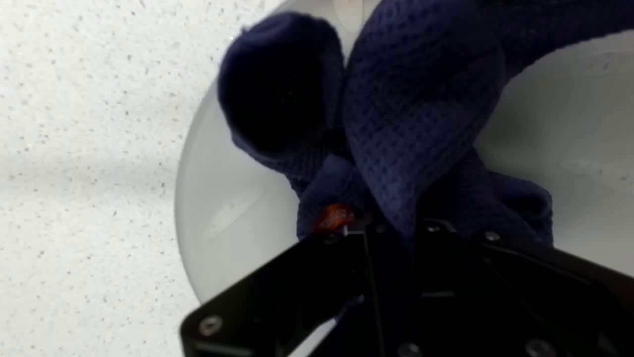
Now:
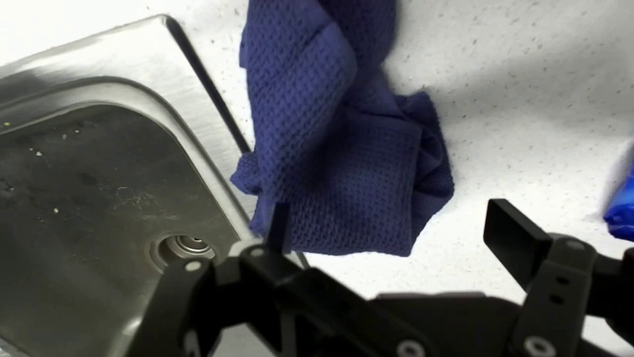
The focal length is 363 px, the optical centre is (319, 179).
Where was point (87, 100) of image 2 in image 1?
out of view
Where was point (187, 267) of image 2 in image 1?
on the gripper
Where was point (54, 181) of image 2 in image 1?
out of view
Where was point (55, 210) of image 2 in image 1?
out of view
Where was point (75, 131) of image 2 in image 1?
out of view
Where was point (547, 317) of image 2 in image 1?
on the gripper
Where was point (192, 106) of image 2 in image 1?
out of view
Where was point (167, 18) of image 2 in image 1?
out of view
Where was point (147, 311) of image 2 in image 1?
on the gripper
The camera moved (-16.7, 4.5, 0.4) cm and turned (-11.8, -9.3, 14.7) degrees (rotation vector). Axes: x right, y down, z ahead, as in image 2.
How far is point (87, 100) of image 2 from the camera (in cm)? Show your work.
Same point in image 1: out of view, so can't triangulate
Estimated depth ≈ 25.9 cm
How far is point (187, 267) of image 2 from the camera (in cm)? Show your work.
Same point in image 1: it moves with the camera, so can't triangulate
Estimated depth ≈ 10.6 cm
